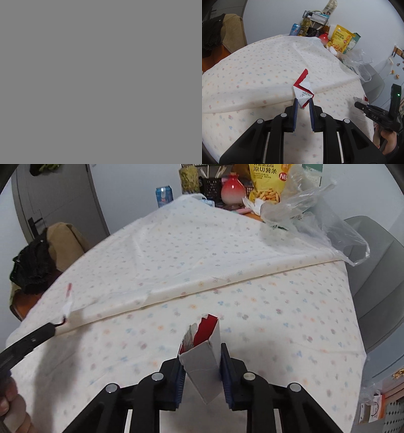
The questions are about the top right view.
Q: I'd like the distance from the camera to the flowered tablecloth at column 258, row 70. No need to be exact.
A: 19cm.
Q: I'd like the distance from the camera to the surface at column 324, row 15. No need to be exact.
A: 56cm.
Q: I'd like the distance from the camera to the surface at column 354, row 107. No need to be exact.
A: 24cm.
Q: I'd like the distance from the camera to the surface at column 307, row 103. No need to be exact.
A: 13cm.
